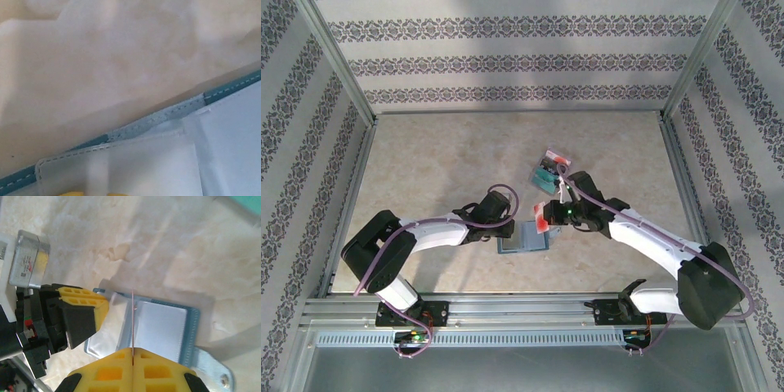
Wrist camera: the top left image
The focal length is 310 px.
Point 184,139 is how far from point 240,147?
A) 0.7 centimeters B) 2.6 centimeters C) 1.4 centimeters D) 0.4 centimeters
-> B) 2.6 centimeters
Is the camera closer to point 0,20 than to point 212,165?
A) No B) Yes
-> B) Yes
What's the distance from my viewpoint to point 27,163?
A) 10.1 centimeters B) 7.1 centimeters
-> A) 10.1 centimeters
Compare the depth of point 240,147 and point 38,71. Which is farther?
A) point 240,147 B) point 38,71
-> A) point 240,147
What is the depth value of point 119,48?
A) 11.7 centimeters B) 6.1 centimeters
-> A) 11.7 centimeters
